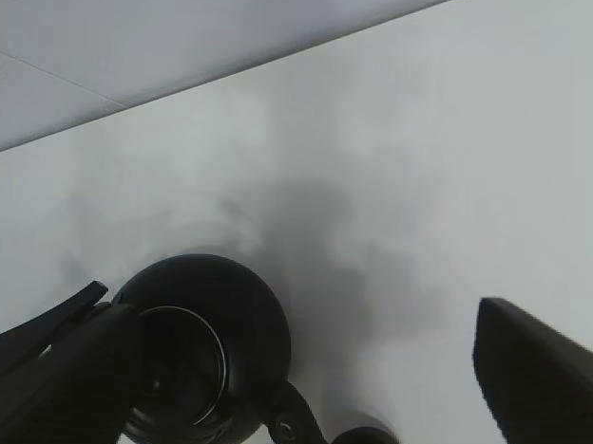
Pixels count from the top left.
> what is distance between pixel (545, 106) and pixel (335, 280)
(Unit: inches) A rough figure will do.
7 in
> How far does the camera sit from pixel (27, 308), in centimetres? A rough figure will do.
50 cm
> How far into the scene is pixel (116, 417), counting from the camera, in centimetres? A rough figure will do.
11 cm
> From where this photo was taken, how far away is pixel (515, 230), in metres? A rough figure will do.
0.31 m
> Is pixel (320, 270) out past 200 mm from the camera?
Yes
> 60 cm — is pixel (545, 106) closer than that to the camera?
Yes
